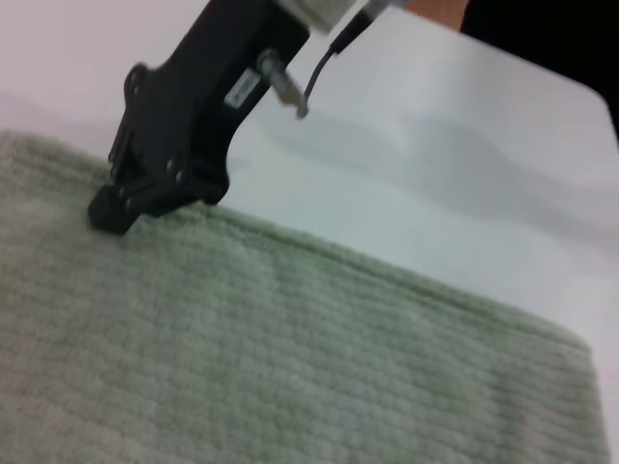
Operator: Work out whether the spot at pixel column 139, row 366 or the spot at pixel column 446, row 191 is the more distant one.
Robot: the spot at pixel column 446, row 191
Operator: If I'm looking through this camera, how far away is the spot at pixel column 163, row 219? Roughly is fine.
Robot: 31 centimetres
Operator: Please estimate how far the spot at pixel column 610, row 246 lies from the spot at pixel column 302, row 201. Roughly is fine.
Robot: 22 centimetres
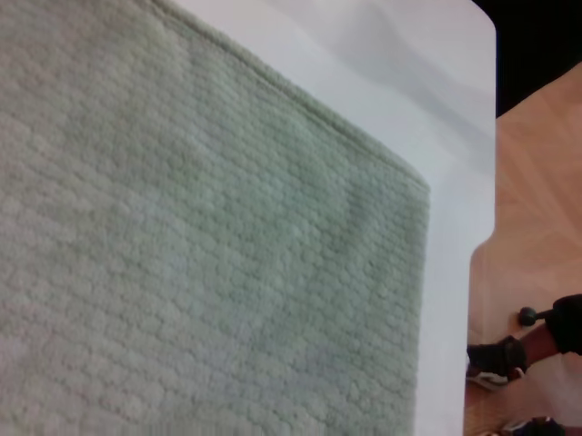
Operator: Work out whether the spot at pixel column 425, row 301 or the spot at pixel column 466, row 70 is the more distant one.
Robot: the spot at pixel column 466, row 70
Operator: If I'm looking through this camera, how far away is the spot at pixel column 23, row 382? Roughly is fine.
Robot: 19 centimetres
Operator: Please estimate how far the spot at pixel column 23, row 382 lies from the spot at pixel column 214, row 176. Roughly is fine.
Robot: 13 centimetres
